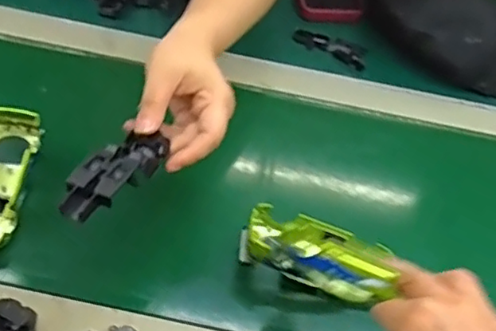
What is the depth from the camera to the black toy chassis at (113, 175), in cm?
44.5
